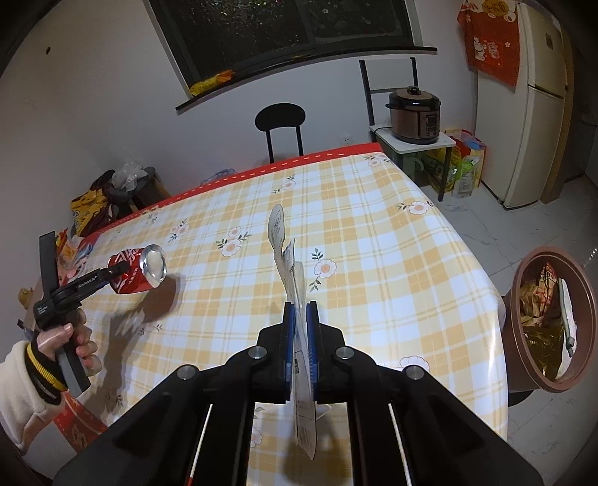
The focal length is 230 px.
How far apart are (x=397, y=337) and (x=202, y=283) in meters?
0.303

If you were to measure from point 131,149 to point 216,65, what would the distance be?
2.438 feet

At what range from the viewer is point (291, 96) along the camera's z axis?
1055mm

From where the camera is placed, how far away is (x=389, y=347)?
0.721 ft

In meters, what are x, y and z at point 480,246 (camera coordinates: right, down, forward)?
(1.002, -0.015, 0.974)

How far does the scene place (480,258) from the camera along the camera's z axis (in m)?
0.932

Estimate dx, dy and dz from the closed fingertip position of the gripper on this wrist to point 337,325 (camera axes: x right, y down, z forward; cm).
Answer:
(4.5, 5.3, 12.7)

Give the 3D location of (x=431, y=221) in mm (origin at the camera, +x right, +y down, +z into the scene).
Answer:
(182, -37, 276)

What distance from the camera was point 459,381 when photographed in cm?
15.4

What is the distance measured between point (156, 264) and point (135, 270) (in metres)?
0.039

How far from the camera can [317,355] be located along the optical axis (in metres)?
0.074

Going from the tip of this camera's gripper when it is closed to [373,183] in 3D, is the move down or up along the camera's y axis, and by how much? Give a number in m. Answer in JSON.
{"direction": "up", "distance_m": 0.154}

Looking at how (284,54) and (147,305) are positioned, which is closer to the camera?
(147,305)

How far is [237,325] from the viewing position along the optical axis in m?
0.292

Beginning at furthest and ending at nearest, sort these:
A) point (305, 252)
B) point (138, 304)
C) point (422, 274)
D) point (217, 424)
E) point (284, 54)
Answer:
1. point (284, 54)
2. point (138, 304)
3. point (305, 252)
4. point (422, 274)
5. point (217, 424)

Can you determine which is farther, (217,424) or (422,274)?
(422,274)

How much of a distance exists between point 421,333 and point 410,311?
3.1cm

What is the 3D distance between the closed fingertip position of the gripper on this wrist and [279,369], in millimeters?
61

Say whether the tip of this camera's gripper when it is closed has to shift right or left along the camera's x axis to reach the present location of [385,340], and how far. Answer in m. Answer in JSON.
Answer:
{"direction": "right", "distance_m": 0.095}

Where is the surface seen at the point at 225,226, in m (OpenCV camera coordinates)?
(-0.143, -0.044, 0.437)

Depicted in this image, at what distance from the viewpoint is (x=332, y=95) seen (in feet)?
3.508

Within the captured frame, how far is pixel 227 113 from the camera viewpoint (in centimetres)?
107.3

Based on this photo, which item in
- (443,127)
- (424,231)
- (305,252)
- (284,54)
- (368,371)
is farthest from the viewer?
(443,127)

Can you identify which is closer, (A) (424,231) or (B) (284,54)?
(A) (424,231)

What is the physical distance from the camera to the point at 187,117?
1037 mm

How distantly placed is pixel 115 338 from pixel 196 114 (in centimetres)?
118.6

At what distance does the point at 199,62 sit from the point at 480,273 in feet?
4.888
